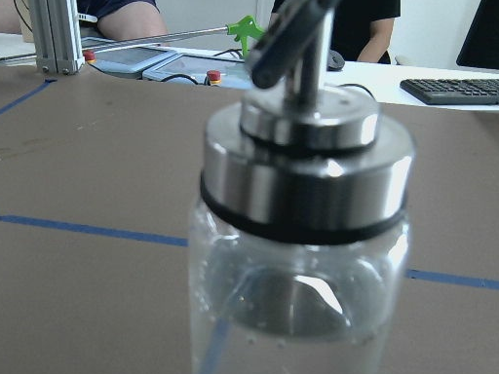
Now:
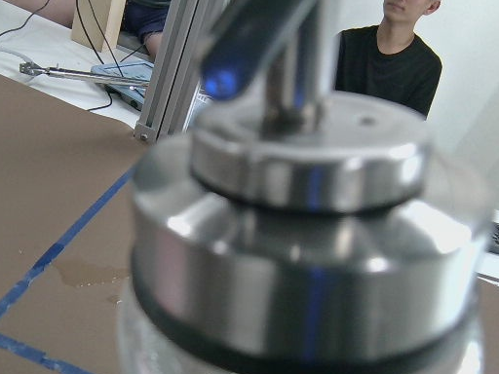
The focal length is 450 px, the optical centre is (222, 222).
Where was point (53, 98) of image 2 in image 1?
out of view
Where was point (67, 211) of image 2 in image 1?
out of view
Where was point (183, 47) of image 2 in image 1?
out of view
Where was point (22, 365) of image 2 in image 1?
out of view
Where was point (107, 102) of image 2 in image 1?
hidden
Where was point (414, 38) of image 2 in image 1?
out of view
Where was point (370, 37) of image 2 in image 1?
out of view
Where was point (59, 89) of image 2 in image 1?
hidden
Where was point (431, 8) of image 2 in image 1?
out of view
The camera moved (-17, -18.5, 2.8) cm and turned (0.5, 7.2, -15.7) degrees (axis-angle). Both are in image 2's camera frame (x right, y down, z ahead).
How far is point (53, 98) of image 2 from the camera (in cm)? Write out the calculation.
Same point in image 1: out of view, so can't triangulate
Depth by eye ≈ 65.0 cm
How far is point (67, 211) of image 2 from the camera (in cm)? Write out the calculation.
Same point in image 1: out of view, so can't triangulate
Depth by eye ≈ 45.4 cm
